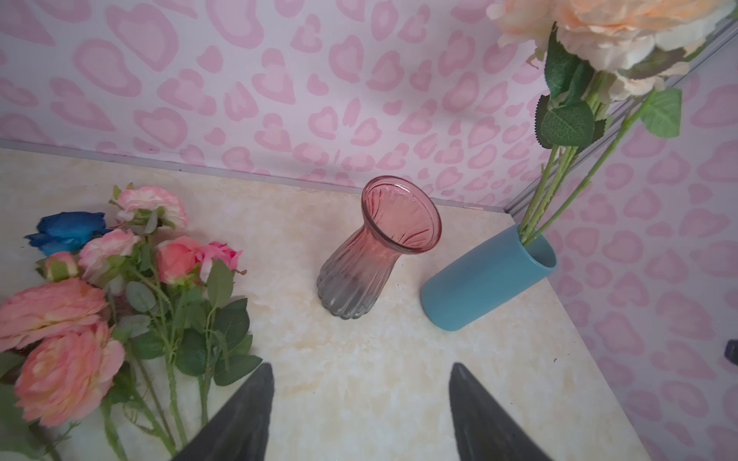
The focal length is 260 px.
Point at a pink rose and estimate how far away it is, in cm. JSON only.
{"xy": [70, 368], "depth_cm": 21.9}
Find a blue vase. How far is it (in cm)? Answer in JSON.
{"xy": [501, 267], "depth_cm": 35.4}
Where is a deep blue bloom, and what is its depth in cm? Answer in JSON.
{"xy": [67, 229], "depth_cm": 29.9}
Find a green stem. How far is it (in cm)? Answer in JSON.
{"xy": [111, 433], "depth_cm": 24.5}
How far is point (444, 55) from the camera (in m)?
0.432
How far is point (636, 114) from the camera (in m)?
0.233
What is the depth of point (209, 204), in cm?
44.7
